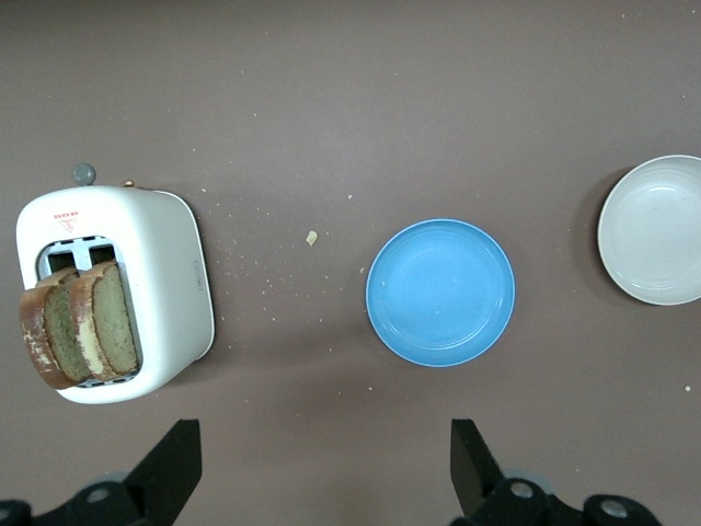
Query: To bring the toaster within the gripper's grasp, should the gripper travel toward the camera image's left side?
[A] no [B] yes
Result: B
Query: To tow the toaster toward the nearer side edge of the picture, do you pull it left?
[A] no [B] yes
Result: B
